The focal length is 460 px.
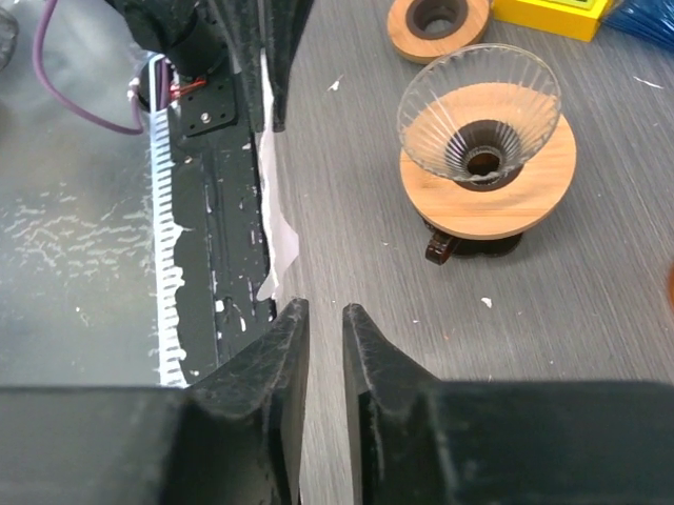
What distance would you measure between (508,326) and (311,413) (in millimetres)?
187

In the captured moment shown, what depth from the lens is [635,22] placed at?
0.39 meters

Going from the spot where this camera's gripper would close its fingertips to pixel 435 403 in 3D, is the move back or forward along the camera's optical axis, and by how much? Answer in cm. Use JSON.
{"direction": "back", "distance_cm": 10.9}

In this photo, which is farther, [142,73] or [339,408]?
[142,73]

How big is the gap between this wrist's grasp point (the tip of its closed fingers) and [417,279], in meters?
0.27

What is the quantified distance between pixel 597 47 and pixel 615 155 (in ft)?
0.36

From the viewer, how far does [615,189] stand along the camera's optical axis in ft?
1.26

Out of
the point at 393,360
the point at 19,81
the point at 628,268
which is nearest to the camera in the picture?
the point at 393,360

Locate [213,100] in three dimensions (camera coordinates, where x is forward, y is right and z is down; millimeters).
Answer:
(529, -144, -177)

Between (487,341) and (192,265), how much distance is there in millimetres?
302

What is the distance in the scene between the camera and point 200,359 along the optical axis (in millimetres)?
447

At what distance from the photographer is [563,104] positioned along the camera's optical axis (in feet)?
1.37

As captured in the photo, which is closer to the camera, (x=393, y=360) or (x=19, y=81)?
(x=393, y=360)

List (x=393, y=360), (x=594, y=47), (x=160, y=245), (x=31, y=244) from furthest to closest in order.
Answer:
(x=31, y=244), (x=160, y=245), (x=594, y=47), (x=393, y=360)

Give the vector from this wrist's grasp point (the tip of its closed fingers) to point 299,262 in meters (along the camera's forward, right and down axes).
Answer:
(0.300, -0.033, -0.010)

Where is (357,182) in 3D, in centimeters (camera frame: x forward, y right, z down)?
(45.6, 2.0, -7.0)

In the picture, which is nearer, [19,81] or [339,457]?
[339,457]

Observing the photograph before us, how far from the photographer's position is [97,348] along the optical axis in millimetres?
486

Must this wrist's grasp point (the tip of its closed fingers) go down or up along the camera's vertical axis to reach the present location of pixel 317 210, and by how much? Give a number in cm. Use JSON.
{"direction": "up", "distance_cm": 6.2}

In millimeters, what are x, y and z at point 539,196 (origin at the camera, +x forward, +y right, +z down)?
(306, 136, -38)

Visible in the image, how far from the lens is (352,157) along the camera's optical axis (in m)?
0.47

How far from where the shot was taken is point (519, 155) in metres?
0.29

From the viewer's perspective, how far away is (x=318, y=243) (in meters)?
0.45

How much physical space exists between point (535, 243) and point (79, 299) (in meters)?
0.48

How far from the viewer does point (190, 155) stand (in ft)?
1.72

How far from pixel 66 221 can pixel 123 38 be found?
0.27 m

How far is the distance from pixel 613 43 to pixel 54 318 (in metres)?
0.65
